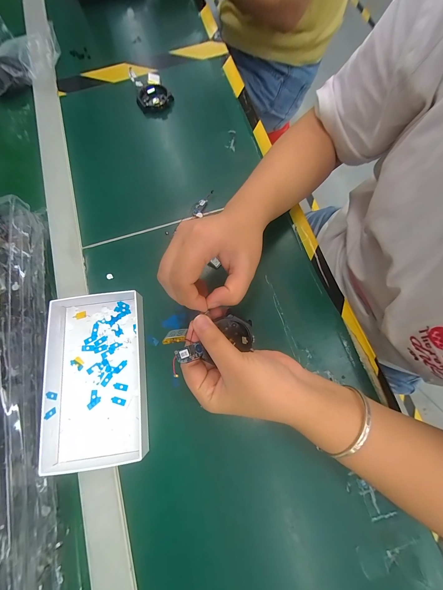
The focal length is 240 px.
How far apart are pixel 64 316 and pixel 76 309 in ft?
0.05

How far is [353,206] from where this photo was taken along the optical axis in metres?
0.35

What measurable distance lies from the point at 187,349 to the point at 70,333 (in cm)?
17.8

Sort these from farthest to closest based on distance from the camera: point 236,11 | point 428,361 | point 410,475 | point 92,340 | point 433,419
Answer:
1. point 433,419
2. point 236,11
3. point 92,340
4. point 428,361
5. point 410,475

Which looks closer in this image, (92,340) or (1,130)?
(92,340)

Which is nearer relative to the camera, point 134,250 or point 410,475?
point 410,475

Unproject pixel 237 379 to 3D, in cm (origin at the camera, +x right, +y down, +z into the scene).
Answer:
(1.3, 6.6, 18.9)

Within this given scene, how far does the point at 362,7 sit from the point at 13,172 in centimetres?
230.9

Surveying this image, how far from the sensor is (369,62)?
0.23 m

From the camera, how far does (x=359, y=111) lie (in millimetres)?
245

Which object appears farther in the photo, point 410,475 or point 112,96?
point 112,96

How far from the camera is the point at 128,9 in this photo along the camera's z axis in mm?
480

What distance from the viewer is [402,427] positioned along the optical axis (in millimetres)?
204

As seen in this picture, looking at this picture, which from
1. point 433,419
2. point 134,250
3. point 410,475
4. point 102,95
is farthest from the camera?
point 433,419

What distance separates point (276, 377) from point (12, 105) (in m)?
0.62

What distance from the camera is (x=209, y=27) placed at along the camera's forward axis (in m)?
0.47

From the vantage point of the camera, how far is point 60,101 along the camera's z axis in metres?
0.40

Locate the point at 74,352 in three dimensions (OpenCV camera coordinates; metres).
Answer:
(-0.172, 0.068, 0.281)

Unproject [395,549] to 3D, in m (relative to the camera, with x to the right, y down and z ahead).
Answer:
(0.163, 0.240, 0.226)

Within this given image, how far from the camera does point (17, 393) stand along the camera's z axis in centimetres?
23.9

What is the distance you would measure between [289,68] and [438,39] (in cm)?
56.9

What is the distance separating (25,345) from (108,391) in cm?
10.3

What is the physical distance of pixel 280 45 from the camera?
21.69 inches
